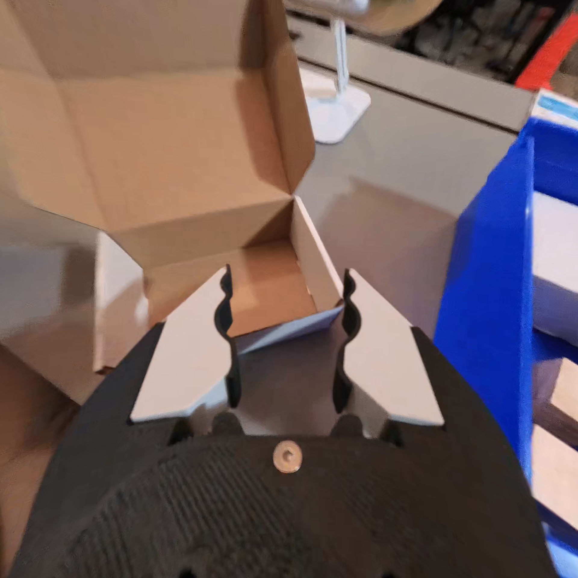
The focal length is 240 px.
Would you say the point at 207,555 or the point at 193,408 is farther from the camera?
the point at 193,408

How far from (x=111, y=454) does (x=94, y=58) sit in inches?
9.11

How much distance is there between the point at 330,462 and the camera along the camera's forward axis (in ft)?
0.161

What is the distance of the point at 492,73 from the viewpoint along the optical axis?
215.6cm

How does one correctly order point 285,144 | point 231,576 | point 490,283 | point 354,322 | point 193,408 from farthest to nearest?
point 285,144 > point 490,283 > point 354,322 > point 193,408 > point 231,576

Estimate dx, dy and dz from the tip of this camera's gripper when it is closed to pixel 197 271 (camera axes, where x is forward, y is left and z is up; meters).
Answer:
(0.074, 0.085, 0.001)

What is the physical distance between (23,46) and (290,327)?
0.763 ft

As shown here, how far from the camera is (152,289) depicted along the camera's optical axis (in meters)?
0.216

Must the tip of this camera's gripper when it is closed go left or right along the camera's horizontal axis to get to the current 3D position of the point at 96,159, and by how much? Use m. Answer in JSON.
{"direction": "left", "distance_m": 0.136}

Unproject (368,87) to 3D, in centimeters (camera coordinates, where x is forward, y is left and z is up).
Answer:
(41.9, -13.7, 34.9)

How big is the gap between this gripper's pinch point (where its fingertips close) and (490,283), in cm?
13.0

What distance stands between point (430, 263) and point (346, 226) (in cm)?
9.5

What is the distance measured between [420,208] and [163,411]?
323mm

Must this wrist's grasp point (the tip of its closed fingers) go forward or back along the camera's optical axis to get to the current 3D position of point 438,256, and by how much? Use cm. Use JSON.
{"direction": "forward", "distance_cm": 10.5}

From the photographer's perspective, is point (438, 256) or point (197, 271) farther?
point (438, 256)

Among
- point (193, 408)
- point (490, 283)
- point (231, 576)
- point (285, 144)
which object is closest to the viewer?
point (231, 576)

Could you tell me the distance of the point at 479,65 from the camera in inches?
87.10

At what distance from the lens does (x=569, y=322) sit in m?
0.200

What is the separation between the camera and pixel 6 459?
21.0cm

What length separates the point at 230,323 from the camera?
0.110m

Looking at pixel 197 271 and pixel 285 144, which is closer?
pixel 285 144

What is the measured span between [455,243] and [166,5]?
304mm

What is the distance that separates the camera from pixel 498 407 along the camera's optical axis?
10.7 centimetres

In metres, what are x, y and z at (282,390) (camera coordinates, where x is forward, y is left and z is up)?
(0.187, 0.005, -0.078)

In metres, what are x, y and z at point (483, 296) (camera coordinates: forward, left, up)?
(0.158, -0.127, -0.005)

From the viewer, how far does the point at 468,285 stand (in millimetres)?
189

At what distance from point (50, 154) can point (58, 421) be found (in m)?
0.248
